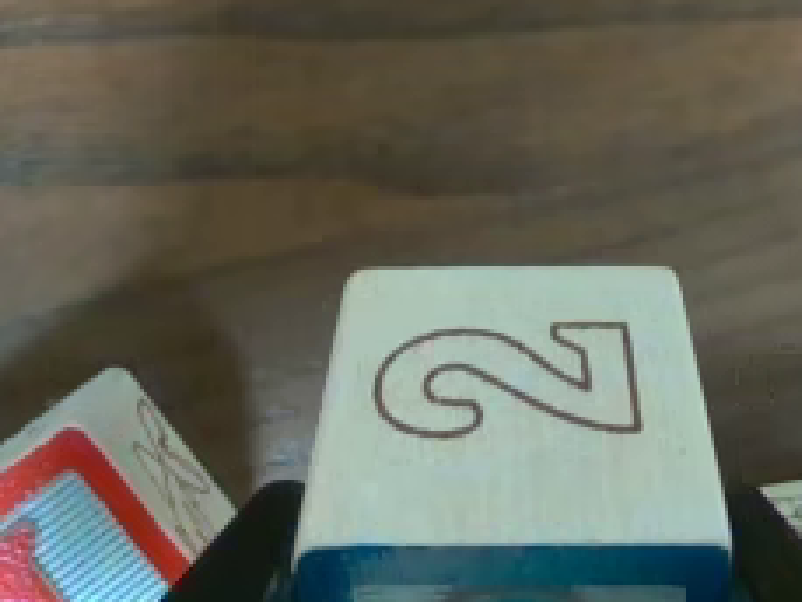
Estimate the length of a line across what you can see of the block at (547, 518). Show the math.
Physical size ≈ 2.9 cm
Opposite edges: (299, 521), (726, 517)
Size in pixels = √((726 − 299)² + (521 − 517)²) = 427 px
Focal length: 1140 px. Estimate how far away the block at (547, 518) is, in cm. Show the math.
Depth = focal length × physical size ÷ size in pixels = 1140 × 2.9 ÷ 427 = 7.7 cm
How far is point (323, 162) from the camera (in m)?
0.144
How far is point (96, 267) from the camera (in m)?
0.138
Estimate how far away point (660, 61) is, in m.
0.152
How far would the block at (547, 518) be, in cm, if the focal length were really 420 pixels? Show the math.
Depth = focal length × physical size ÷ size in pixels = 420 × 2.9 ÷ 427 = 2.9 cm
